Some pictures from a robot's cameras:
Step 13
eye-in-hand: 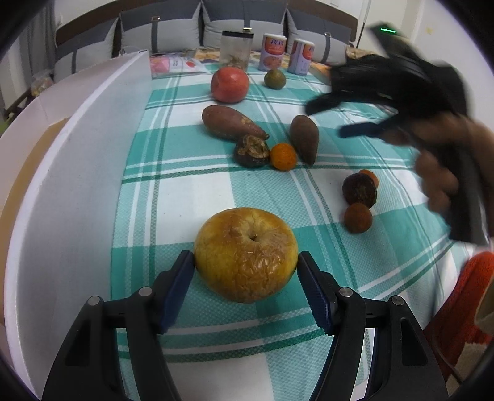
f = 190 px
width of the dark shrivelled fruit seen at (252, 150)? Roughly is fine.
around 39 millimetres
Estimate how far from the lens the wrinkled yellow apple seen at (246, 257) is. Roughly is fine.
around 98 millimetres
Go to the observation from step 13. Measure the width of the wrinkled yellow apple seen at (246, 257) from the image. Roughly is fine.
around 62 millimetres
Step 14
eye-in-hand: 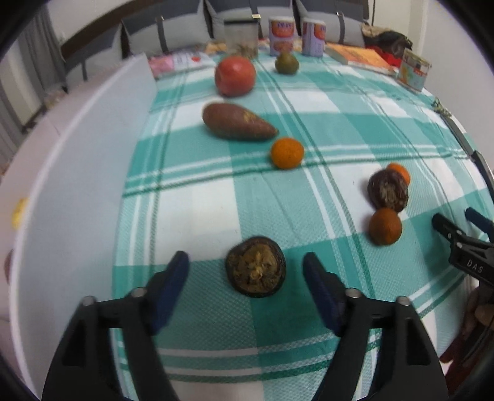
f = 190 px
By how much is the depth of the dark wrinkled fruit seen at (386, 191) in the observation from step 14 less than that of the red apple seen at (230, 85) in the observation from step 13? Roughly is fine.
124 millimetres
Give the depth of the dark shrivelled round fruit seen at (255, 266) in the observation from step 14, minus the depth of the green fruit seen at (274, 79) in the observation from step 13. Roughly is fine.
-227 millimetres
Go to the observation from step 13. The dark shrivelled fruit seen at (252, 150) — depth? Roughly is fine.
around 199 millimetres
